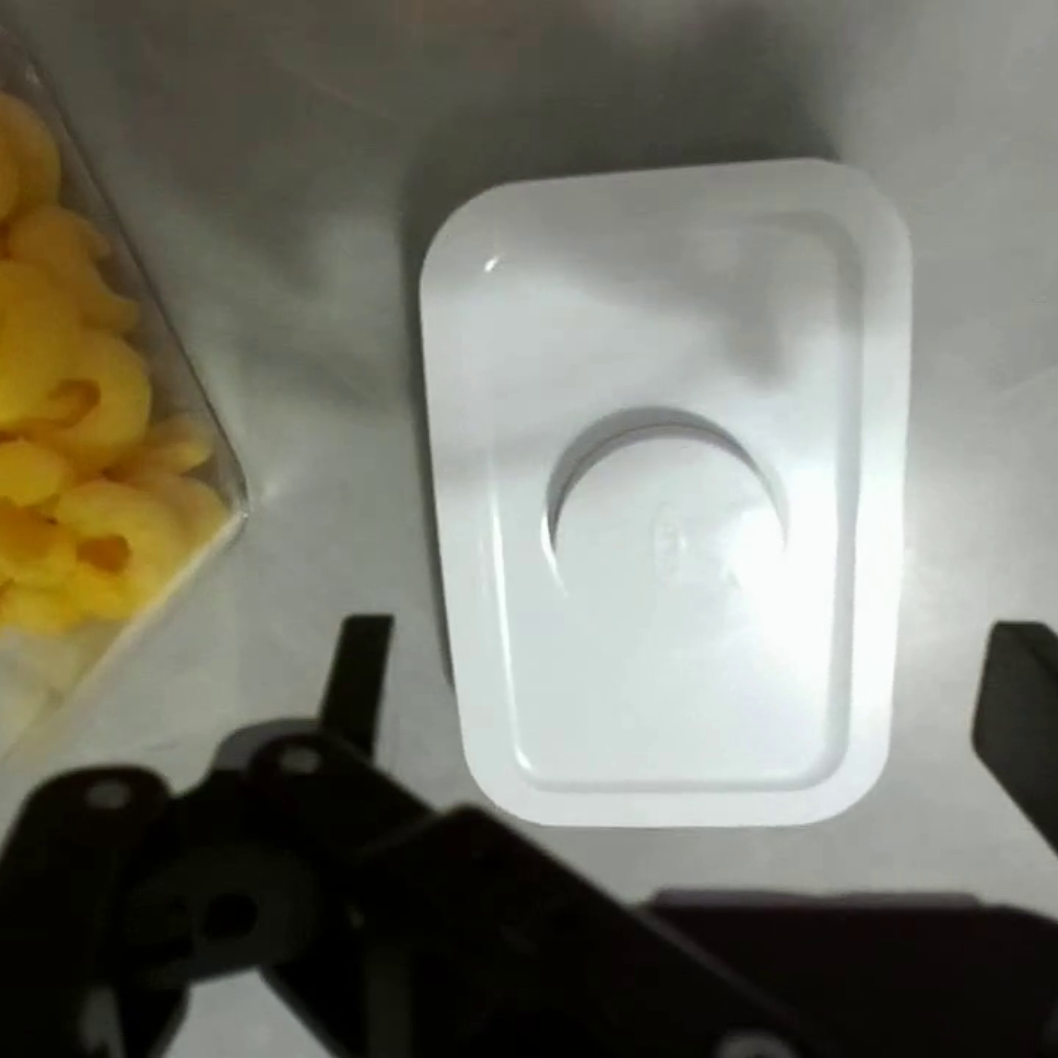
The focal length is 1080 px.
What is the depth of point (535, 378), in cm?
27.5
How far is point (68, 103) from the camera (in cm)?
26.5
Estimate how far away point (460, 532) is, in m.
0.283
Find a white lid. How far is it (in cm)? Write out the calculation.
Position in the image: (669, 707)
Edge pixels: (660, 171), (690, 827)
Span in pixels = √((690 − 660)² + (827 − 171)²) = 657 px
Actual span ≈ 18.0 cm
Depth = focal length × actual span ÷ span in pixels = 1080 × 18.0 ÷ 657 = 29.6 cm
